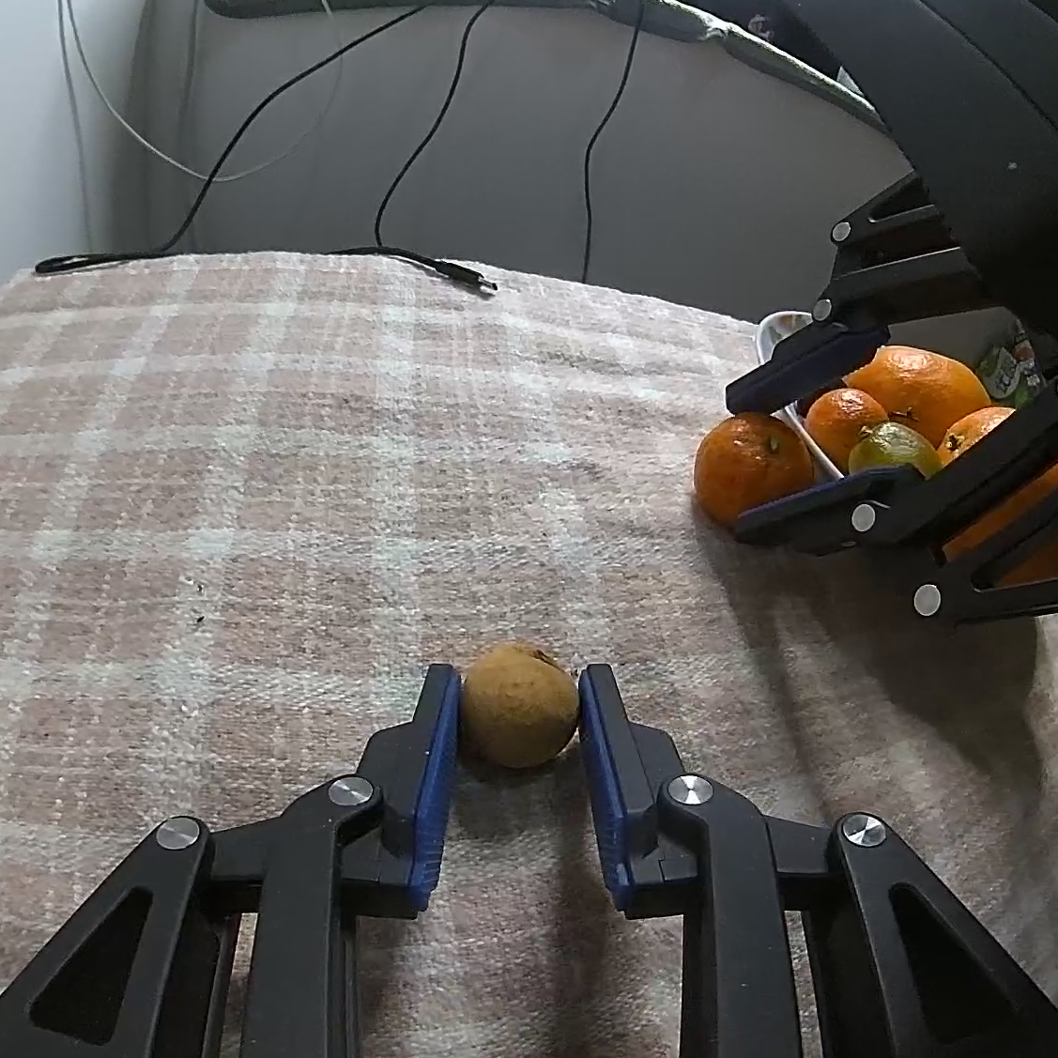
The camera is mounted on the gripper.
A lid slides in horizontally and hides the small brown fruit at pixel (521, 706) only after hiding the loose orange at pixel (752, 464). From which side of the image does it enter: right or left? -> Right.
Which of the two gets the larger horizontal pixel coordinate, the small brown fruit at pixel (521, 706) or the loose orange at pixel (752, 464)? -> The loose orange.
